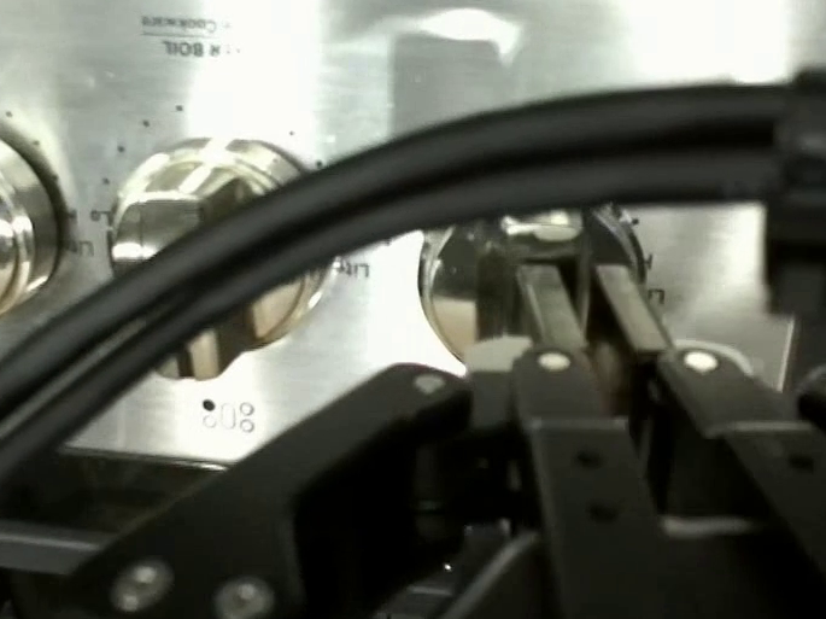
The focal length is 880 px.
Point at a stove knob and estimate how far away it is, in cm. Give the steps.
Location: (476, 252)
Edges: (422, 302), (633, 236)
Apparent span = sqrt((633 - 422)^2 + (302 - 236)^2) = 221 px
True span: about 4.8 cm
Depth = focal length * true span / apparent span = 880 * 4.8 / 221 = 19.1 cm
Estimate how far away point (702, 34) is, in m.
0.184
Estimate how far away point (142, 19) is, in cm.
19.8
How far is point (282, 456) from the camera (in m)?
0.106
